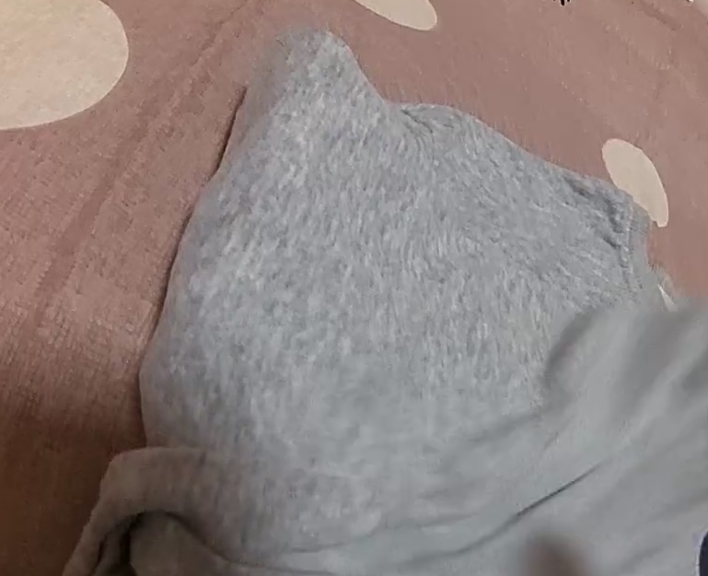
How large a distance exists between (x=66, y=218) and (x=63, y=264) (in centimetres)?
1.2

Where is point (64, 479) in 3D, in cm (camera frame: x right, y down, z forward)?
(-6.0, 3.5, 9.9)

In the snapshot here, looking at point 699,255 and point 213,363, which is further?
point 699,255

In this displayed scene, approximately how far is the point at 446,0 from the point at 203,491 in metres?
0.24

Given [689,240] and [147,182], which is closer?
[147,182]

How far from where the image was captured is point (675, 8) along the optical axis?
29.5cm

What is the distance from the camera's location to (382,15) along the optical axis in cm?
22.4

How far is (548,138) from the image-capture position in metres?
0.25

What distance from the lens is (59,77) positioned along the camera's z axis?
137mm

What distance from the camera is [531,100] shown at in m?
0.25

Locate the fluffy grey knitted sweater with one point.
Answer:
(380,320)

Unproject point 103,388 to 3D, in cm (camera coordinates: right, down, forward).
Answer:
(-5.4, 1.9, 11.2)

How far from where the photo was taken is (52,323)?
112 mm

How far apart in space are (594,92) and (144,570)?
0.29 m

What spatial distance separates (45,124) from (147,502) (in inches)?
3.93

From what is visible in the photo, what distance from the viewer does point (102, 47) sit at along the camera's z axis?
0.15 m

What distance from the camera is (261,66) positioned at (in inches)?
6.94

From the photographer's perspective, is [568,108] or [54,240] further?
[568,108]
